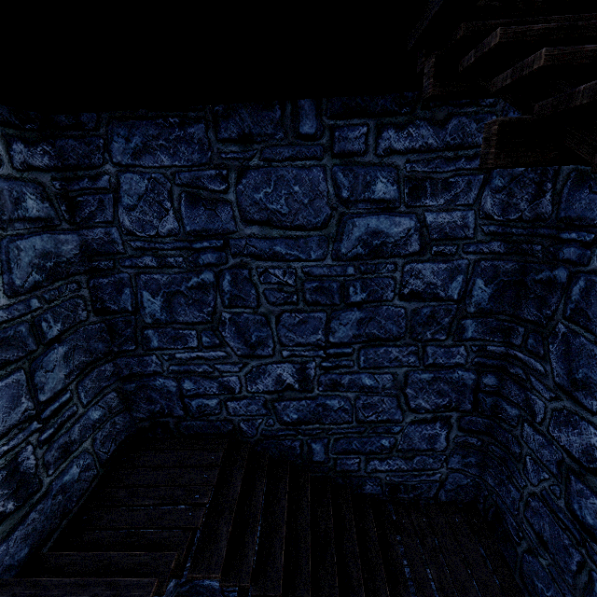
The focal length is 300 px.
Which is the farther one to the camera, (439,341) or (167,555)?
(439,341)

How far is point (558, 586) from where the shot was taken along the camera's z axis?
12.0ft

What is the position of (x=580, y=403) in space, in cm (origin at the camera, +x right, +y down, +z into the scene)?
(309, 115, 327)

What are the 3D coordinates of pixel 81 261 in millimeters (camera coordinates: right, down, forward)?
(-2869, -487, 3949)

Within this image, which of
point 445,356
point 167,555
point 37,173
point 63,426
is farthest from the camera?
point 445,356

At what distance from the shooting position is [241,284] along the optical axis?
4.20 m

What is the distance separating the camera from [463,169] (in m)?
3.64

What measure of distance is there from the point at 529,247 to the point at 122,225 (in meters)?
5.29

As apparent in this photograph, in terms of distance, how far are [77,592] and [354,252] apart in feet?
14.6

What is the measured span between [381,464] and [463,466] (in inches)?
55.0

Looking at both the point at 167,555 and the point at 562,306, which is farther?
the point at 562,306

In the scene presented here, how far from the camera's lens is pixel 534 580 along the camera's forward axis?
4.08m

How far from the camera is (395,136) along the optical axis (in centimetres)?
354

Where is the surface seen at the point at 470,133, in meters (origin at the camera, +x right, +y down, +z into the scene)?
(2.02, -1.94, 3.51)

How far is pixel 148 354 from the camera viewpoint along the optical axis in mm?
4609

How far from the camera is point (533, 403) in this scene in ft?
13.1

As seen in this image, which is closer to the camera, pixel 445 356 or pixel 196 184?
pixel 196 184

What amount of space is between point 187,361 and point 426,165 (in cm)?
430

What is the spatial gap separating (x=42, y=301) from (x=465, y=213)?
17.1 ft

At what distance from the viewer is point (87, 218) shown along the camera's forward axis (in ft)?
12.7

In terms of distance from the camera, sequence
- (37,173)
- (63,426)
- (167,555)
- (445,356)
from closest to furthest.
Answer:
1. (167,555)
2. (37,173)
3. (63,426)
4. (445,356)

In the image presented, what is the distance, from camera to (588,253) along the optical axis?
123 inches

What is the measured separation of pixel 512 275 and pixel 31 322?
5.88 m
